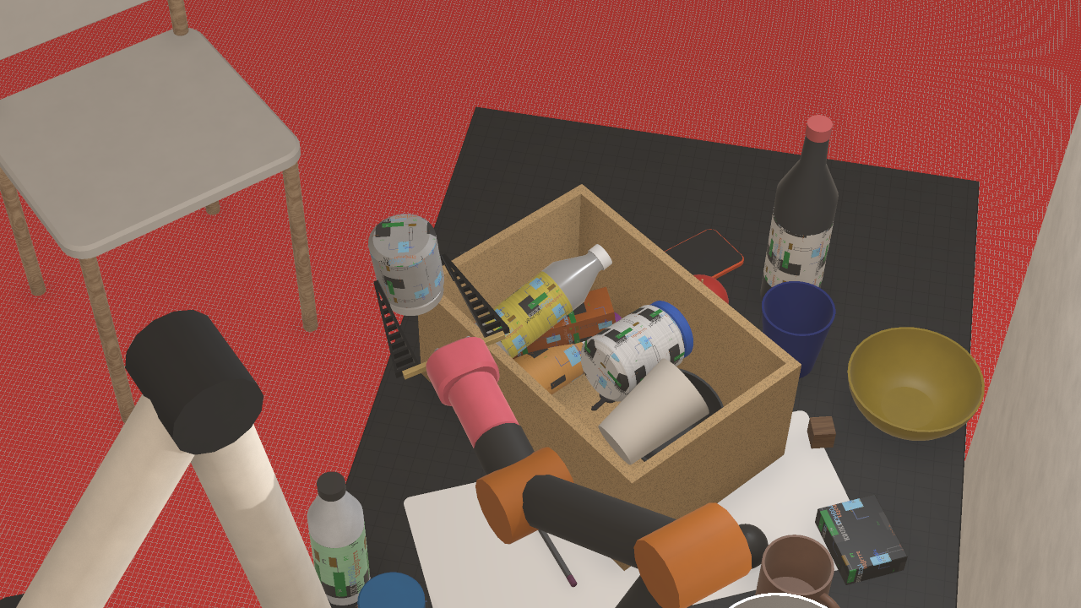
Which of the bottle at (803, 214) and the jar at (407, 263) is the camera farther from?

The bottle.

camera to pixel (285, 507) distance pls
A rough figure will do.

5 feet.

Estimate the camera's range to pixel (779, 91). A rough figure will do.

12 feet.

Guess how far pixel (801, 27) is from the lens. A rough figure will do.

13 feet.

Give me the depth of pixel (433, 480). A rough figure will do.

7 feet.

